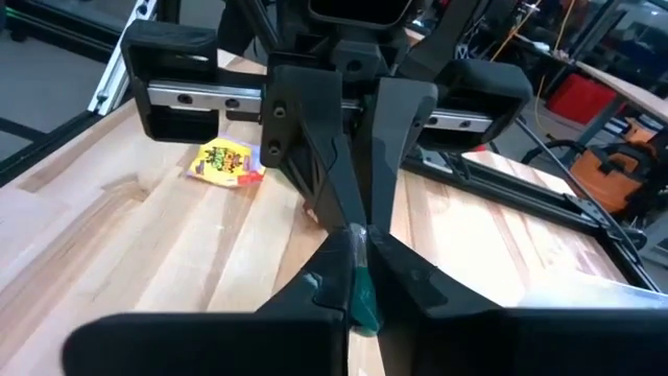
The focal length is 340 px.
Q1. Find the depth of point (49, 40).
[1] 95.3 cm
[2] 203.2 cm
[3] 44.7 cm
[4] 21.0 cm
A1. 3

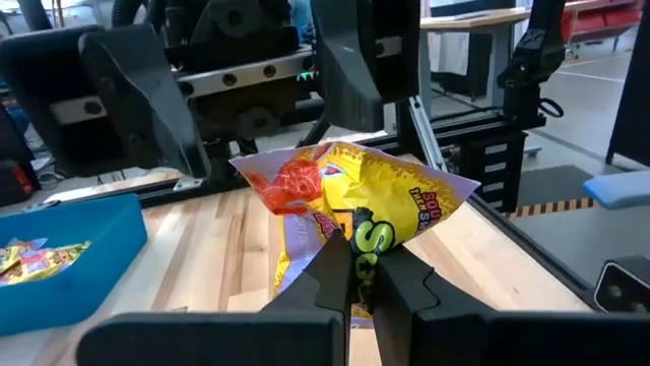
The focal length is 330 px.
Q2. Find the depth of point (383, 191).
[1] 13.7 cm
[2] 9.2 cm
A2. 2

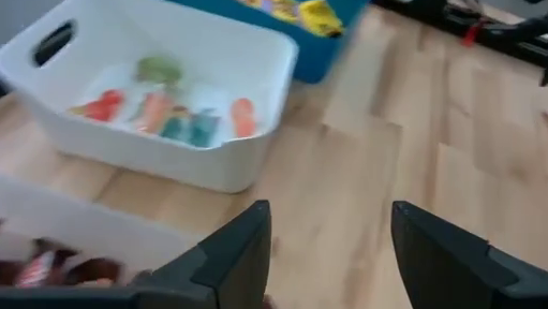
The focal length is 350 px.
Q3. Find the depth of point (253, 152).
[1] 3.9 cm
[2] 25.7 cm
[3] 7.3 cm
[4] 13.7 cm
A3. 2

